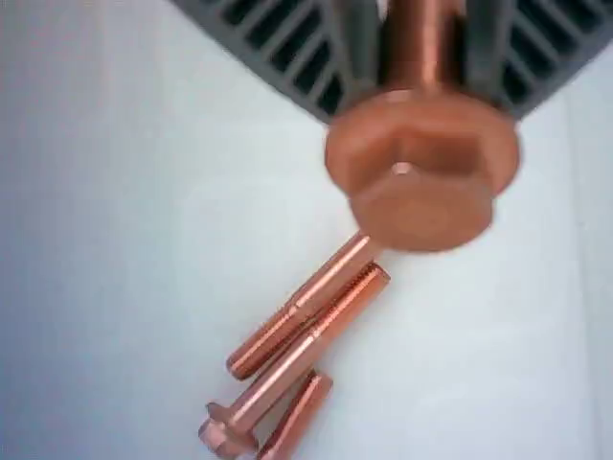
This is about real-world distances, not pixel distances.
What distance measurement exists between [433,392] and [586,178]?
0.570 ft

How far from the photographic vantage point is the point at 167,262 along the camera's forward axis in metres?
0.330

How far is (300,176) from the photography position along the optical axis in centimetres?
32.3

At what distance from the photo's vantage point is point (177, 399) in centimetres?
31.0

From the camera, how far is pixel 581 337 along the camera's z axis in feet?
0.899

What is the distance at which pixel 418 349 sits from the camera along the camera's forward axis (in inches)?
11.43

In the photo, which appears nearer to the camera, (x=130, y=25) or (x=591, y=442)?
(x=591, y=442)

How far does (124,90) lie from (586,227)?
0.361m

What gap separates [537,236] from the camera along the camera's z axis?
0.288 meters

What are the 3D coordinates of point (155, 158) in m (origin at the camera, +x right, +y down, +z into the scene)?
(-0.120, -0.057, 0.346)

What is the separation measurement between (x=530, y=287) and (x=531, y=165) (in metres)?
0.083

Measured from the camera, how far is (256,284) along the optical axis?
12.41 inches

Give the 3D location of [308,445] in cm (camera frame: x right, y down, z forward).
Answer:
(0.2, 14.4, 29.1)

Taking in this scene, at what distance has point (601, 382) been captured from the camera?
0.877 feet

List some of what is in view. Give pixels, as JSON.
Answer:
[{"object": "held bolt", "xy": [421, 172]}]

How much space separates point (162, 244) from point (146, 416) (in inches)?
4.89
